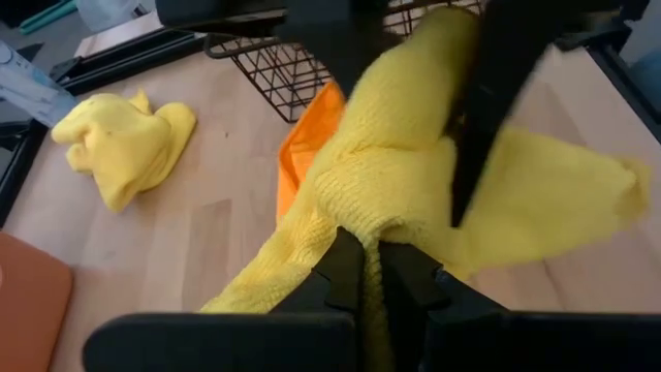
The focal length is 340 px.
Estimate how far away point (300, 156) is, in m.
0.240
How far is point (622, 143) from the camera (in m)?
0.271
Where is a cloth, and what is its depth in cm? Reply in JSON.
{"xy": [538, 186], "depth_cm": 12.7}
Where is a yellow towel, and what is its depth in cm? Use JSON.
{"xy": [129, 141], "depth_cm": 36.1}
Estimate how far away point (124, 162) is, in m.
0.353
